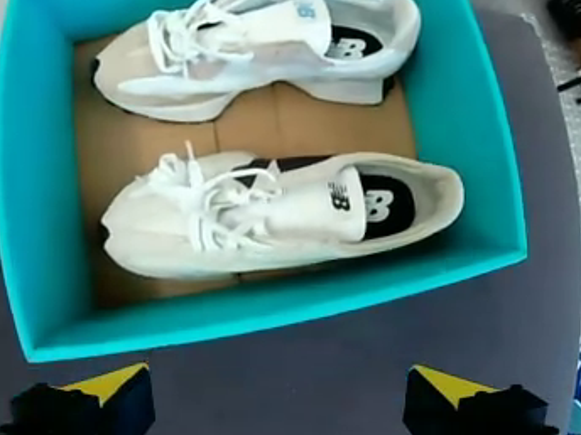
From the lens, the point at <159, 273> is about 26.8cm away.
From the lens, the point at <578, 177> is about 140.9cm away.
From the lens, the point at <201, 176> is about 23.9cm away.
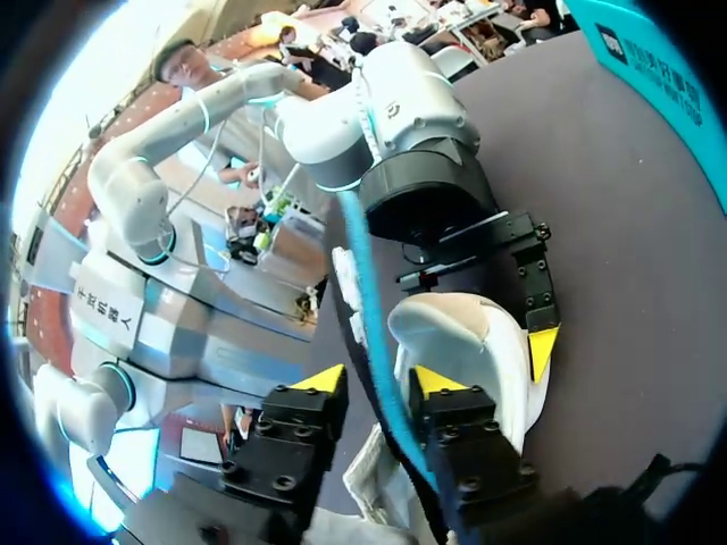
From the lens, the point at <517, 425> is about 8.2cm away.
From the lens, the point at <491, 217> is about 14.4cm away.
From the lens, the point at <351, 158> is about 24.6cm away.
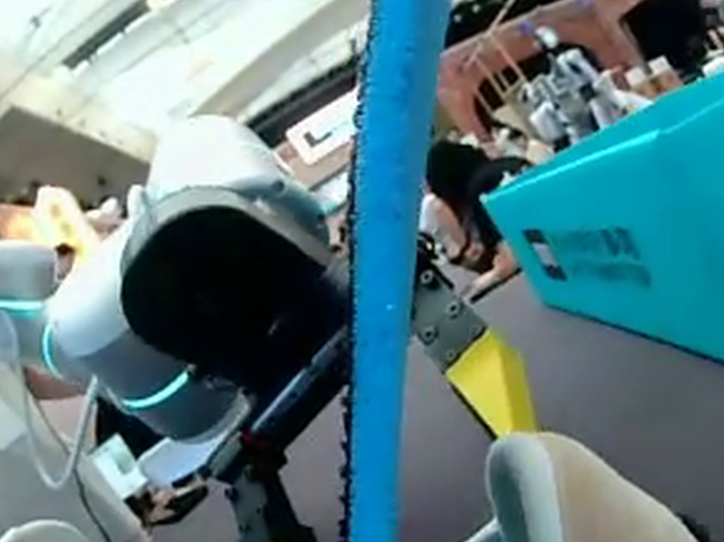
From the lens, the point at <333, 16> is about 672.2cm away.
From the lens, the point at <650, 383> is about 29.6cm away.
From the lens, the point at <323, 21> is about 672.2cm away.
